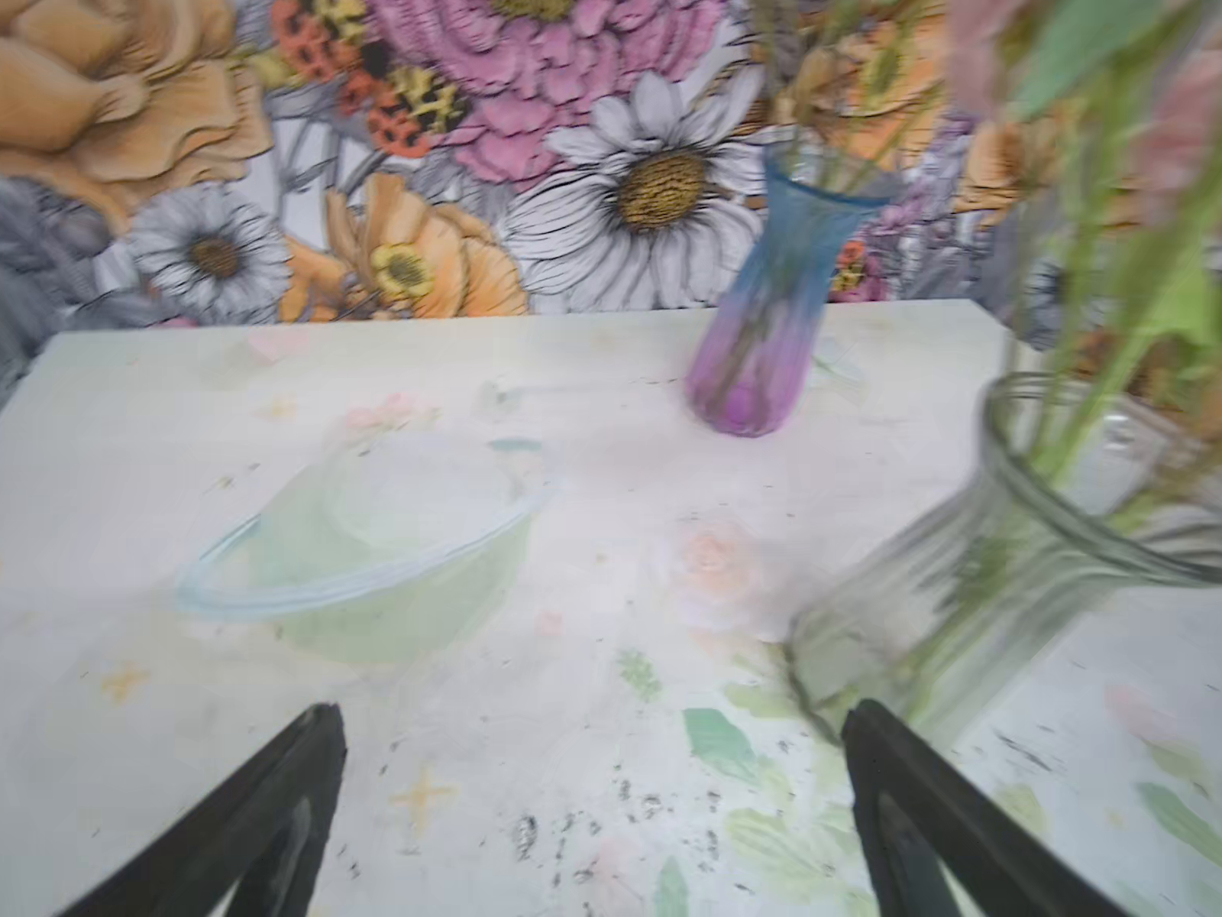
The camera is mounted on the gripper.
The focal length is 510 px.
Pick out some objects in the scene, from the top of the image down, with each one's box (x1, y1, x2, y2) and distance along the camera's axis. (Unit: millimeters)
pink flower: [375, 0, 724, 185]; 458 mm
clear glass vase: [686, 141, 897, 436]; 461 mm
clear plastic bowl: [178, 432, 549, 663]; 375 mm

